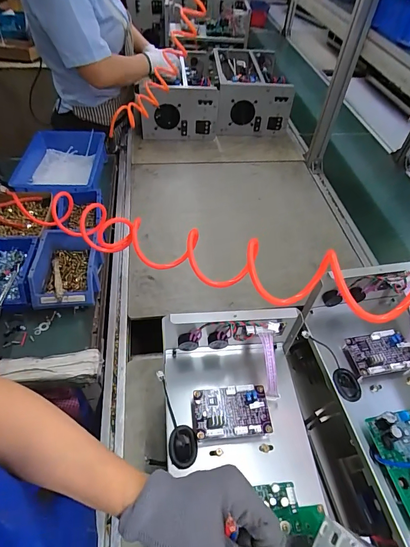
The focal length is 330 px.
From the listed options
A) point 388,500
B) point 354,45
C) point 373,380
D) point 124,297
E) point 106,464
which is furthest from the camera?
point 354,45

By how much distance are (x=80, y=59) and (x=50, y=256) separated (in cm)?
56.2

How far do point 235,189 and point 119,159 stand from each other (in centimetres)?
41.6

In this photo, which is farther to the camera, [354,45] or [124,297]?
[354,45]

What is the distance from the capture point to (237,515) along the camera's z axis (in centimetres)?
26.2

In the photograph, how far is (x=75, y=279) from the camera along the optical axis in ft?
2.421

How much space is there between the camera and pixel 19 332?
26.14 inches

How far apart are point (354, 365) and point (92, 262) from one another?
1.698ft

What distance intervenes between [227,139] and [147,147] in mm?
296

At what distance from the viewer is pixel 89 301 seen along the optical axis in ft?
2.229

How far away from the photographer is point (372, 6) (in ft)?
2.601

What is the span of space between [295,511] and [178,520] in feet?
0.562

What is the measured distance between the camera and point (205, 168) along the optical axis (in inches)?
44.21

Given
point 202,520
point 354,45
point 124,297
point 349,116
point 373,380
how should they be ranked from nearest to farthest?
point 202,520, point 373,380, point 124,297, point 354,45, point 349,116

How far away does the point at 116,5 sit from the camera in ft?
3.443

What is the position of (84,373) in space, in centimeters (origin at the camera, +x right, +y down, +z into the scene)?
(-22.1, 18.3, 61.4)

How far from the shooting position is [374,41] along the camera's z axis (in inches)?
31.82

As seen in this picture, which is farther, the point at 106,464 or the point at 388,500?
the point at 388,500

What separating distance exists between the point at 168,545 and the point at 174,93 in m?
1.123

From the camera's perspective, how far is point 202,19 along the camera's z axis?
1.475 metres

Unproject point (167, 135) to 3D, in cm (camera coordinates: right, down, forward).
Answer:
(-13.4, -49.3, 119.2)

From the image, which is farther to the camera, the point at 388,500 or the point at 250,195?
the point at 250,195

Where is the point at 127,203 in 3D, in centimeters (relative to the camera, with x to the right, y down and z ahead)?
(-22.9, -20.7, 98.4)
